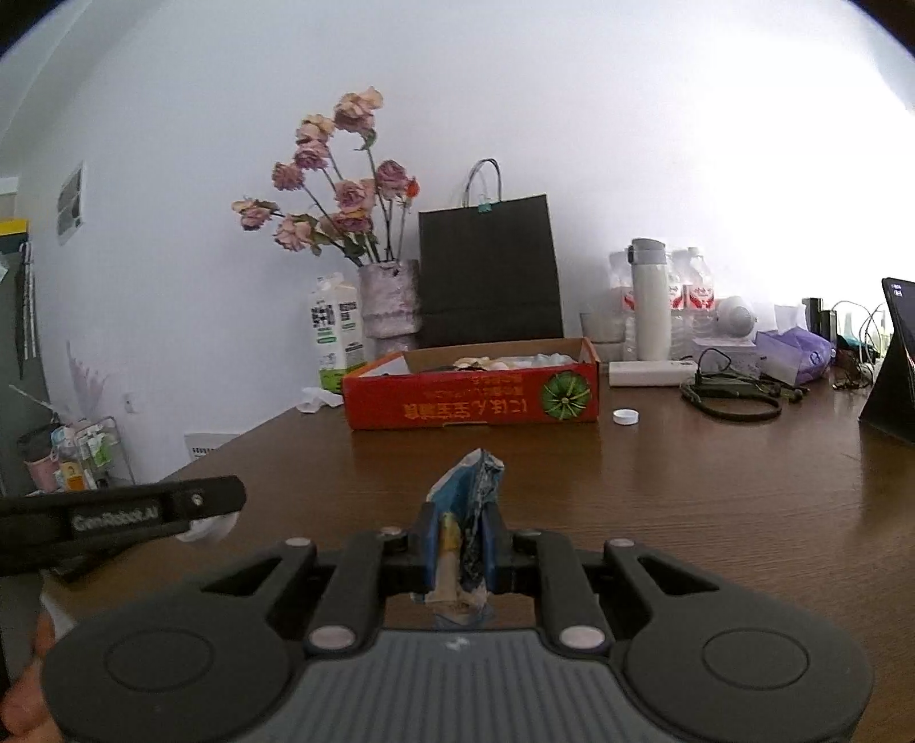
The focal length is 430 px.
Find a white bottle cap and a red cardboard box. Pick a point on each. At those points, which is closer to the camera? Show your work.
White bottle cap: at (624, 416), depth ≈ 46.4 cm
Red cardboard box: at (398, 390), depth ≈ 52.2 cm
Comparison: 46.4 < 52.2
Answer: white bottle cap
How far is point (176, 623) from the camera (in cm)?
5.1
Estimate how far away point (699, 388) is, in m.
0.521
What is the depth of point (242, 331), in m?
1.052
